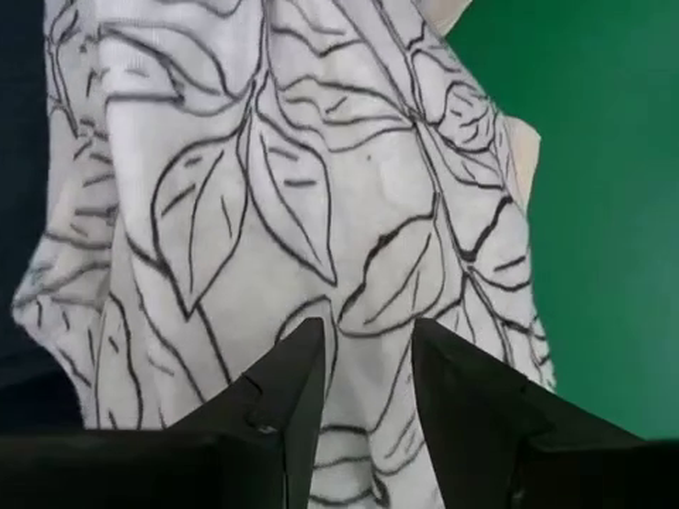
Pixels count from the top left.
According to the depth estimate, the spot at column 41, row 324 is 119 mm from the camera.
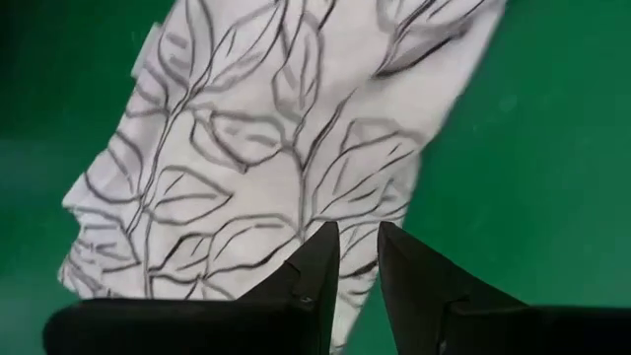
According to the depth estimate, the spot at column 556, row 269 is 137 mm from the camera.
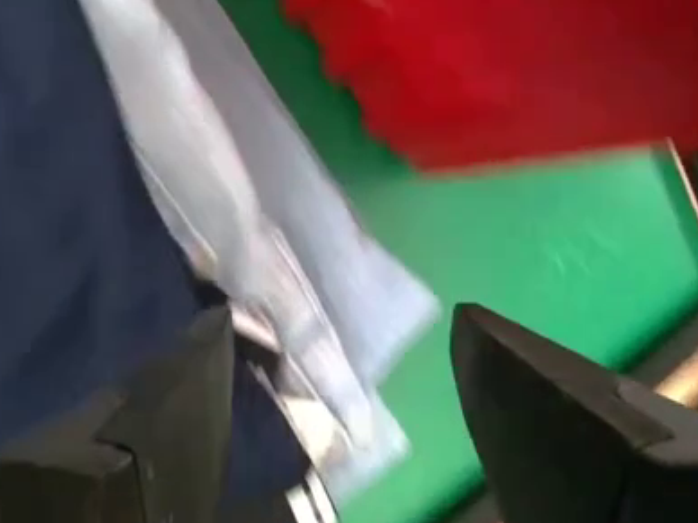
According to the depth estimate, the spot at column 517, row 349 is 89 mm from the camera.
